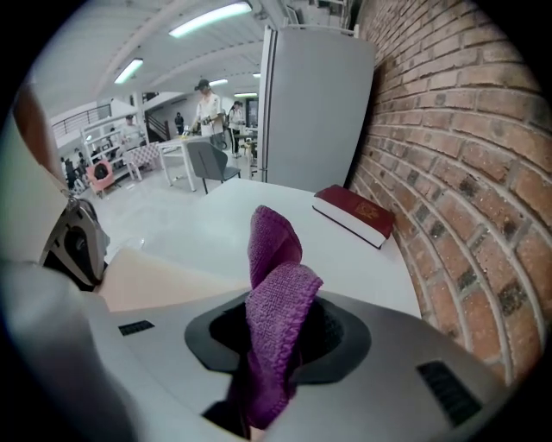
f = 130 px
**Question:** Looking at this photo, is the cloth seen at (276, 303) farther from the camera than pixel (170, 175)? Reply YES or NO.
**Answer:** NO

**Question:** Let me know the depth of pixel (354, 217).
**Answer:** 30.4 cm from the camera.

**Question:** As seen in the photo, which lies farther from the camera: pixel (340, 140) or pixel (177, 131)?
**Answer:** It's pixel (177, 131).

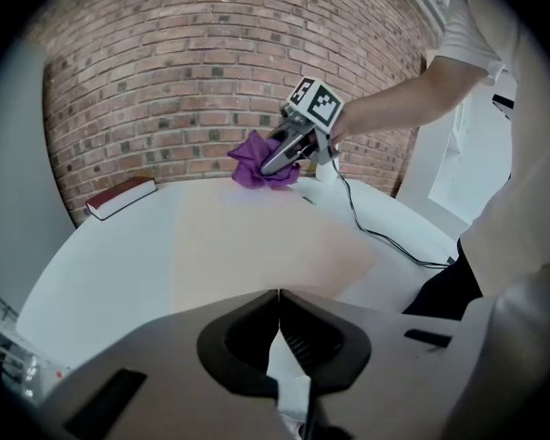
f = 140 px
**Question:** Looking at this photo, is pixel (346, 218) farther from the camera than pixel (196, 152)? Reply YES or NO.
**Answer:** NO

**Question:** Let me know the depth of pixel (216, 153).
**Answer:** 52.3 cm from the camera.

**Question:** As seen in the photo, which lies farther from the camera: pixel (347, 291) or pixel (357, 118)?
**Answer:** It's pixel (357, 118).

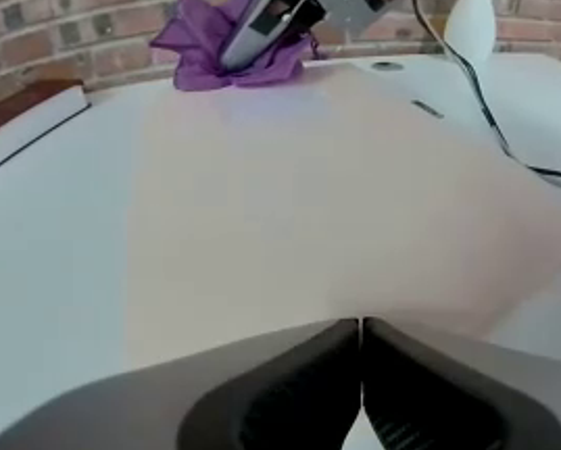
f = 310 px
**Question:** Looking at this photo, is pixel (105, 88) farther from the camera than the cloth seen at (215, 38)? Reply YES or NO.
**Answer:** YES

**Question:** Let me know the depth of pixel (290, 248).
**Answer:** 16.1 cm from the camera.

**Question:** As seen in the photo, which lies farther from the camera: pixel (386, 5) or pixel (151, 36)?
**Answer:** It's pixel (151, 36).

